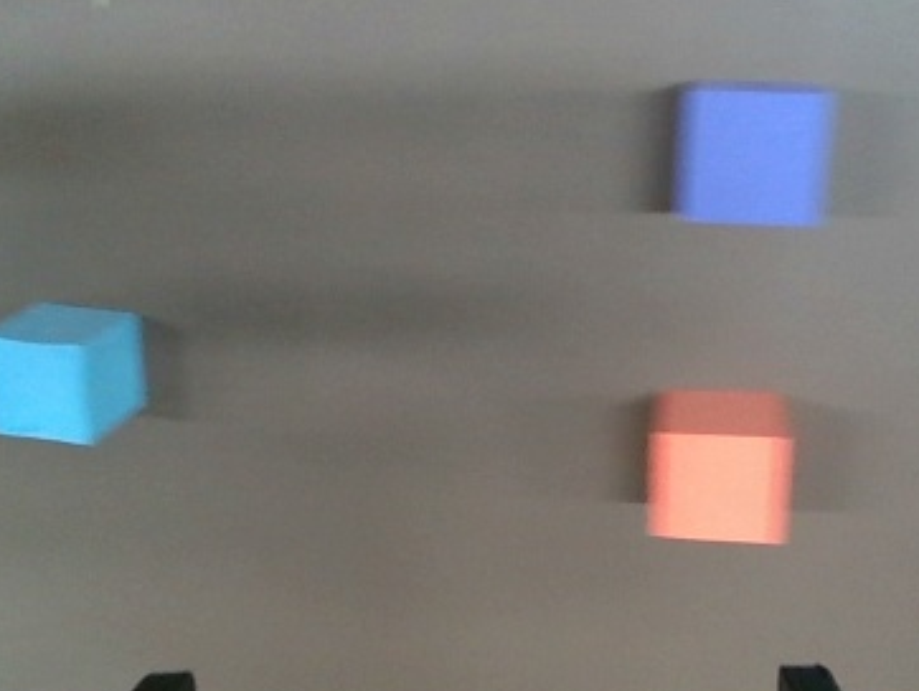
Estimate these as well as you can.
Q1. would the orange block at 719,443 be more than 200 millimeters across
Reply YES or NO.
A1. NO

Q2. Distance, the orange block at 719,443 to the sky-blue block at 59,367, in mm? Tell me briefly.
A2. Roughly 352 millimeters.

